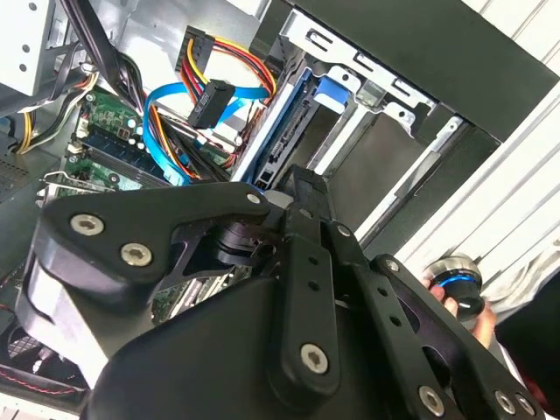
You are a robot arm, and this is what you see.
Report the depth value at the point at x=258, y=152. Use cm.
It's roughly 20.8 centimetres from the lens.

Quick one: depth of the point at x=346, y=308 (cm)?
The depth is 9.2 centimetres.

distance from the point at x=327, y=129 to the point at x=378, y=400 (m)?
It's about 0.149 metres.

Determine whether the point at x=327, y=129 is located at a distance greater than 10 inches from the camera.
no

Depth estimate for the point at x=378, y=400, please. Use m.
About 0.069 metres.

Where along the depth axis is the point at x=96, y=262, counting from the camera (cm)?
The camera is 6.3 centimetres from the point at x=96, y=262.

